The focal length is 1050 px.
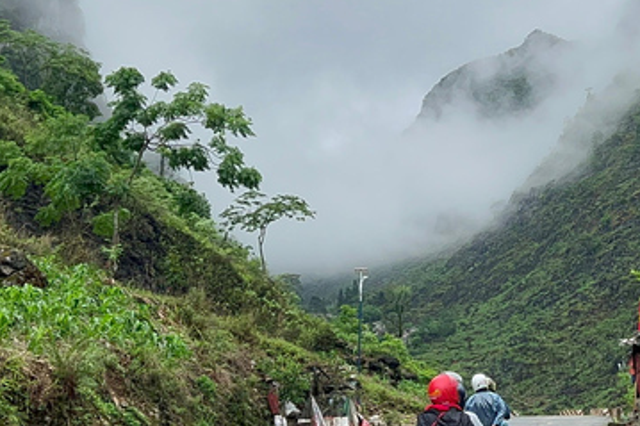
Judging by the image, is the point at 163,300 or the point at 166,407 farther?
the point at 163,300

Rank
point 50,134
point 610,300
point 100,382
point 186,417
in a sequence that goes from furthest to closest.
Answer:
point 610,300
point 50,134
point 186,417
point 100,382

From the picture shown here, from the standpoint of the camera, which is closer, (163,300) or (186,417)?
(186,417)

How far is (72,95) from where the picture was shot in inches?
2197

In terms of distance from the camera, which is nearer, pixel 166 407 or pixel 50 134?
pixel 166 407

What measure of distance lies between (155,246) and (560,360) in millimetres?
38832

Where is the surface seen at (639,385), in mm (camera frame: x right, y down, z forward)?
(9217, 5008, 29815)

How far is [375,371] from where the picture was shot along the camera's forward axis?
182 feet

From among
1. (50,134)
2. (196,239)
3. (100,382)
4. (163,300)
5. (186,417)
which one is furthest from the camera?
(196,239)

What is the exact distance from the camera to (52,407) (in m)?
13.5

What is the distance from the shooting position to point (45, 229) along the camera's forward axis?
3169 cm

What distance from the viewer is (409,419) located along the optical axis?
45712mm

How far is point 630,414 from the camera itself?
117 feet

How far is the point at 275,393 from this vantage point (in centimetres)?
2775

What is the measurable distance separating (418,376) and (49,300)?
45.3 meters

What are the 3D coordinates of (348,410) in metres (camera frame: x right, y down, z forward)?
(1.01, 6.80, 36.44)

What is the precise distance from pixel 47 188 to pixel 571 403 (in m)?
43.3

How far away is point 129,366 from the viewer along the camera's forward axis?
1782 cm

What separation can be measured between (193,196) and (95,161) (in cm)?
1461

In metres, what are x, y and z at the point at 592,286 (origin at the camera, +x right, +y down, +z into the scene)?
(20.40, 5.49, 77.27)

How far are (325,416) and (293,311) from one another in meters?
14.2

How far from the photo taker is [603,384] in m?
62.0

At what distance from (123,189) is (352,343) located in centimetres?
2795
